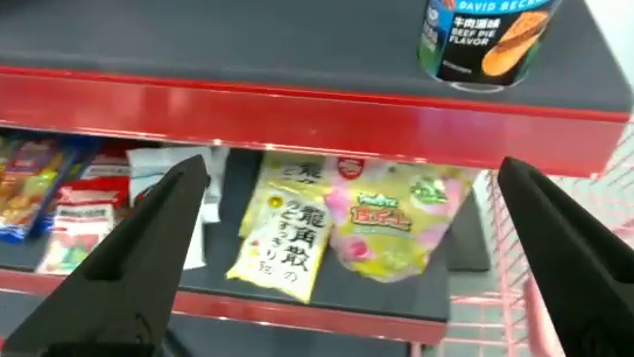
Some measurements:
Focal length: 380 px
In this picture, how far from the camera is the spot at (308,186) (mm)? Depth: 651 mm.
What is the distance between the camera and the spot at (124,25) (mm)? Approximately 258 mm.
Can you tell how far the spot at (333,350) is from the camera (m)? It's roughly 0.887 m from the lens.
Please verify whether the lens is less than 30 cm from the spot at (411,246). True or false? false
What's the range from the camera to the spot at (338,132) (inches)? Roughly 8.9 in.
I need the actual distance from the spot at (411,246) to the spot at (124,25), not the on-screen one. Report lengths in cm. Roughly 40.6 cm.
